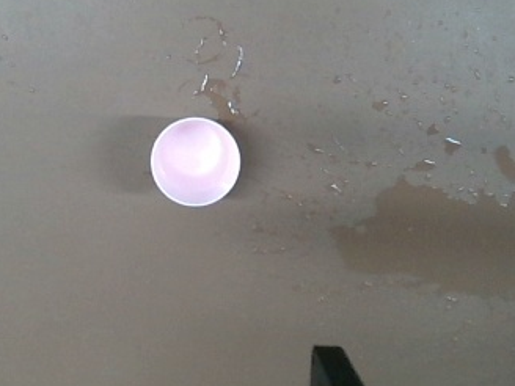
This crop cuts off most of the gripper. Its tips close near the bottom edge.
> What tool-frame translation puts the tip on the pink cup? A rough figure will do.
right: 1in, up: 1in, forward: 17in
